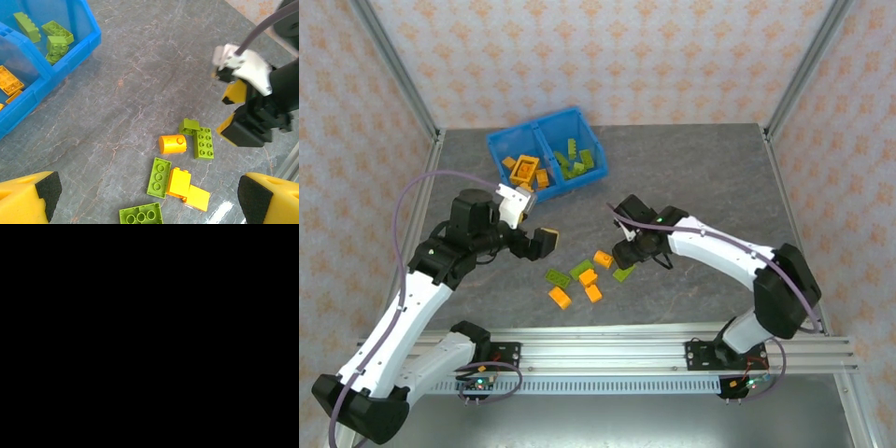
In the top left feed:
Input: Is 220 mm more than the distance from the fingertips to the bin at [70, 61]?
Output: No.
